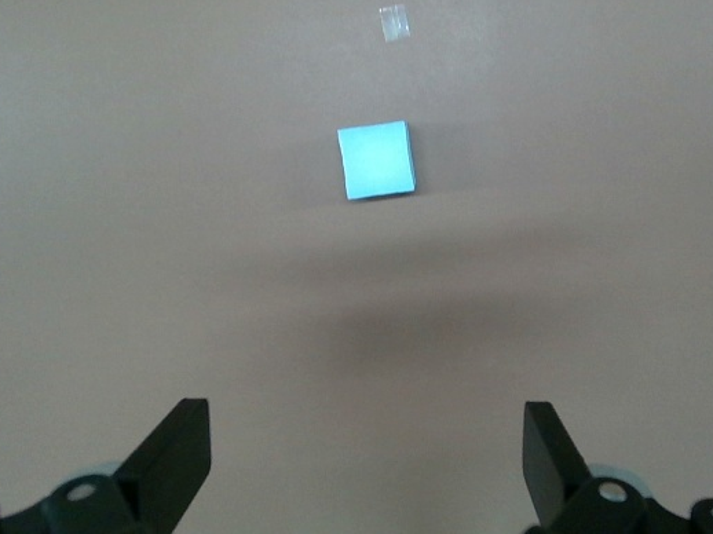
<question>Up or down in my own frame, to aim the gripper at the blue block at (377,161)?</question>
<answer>Up.</answer>
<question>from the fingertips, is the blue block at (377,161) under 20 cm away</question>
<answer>No.</answer>
